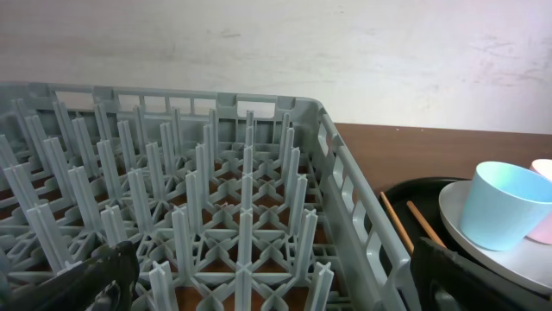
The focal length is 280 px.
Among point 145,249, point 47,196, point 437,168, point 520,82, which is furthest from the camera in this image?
point 520,82

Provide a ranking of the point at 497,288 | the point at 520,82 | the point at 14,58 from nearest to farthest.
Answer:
the point at 497,288 → the point at 14,58 → the point at 520,82

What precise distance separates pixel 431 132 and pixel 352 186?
454 mm

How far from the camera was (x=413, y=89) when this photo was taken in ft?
2.027

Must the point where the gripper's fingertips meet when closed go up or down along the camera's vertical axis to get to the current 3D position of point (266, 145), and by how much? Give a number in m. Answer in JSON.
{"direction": "up", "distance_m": 0.051}

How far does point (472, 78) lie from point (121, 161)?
711 mm

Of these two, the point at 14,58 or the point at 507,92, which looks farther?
the point at 507,92

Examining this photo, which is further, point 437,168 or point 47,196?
point 437,168

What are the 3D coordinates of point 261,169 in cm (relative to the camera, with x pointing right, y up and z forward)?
(-2.2, -2.0, 41.6)

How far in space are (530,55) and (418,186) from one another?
0.455 meters

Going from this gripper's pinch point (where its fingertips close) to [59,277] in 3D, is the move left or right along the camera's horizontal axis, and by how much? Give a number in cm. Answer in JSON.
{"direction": "left", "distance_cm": 5.3}

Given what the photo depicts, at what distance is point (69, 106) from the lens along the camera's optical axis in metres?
0.467

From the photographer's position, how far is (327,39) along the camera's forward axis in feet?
1.817

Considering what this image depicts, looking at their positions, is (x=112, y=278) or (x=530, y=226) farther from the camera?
(x=530, y=226)

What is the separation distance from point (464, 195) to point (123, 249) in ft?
1.480

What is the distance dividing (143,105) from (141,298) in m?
0.317

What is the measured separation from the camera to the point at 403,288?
19.1 cm

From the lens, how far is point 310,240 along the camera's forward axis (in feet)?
0.804

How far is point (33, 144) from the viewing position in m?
0.410

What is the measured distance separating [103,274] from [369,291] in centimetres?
20.8

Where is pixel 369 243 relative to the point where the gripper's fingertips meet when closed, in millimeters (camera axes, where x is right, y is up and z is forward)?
(79, -39, 140)

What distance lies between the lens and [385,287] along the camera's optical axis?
20.4 cm

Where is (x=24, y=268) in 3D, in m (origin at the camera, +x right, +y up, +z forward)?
(-0.232, -0.103, 0.256)

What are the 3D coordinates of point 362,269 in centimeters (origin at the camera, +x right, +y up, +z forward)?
(7.4, -9.8, 24.1)

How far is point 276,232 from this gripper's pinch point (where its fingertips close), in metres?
0.224

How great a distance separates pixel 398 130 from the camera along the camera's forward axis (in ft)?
2.102

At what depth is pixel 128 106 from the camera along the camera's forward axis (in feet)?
1.498
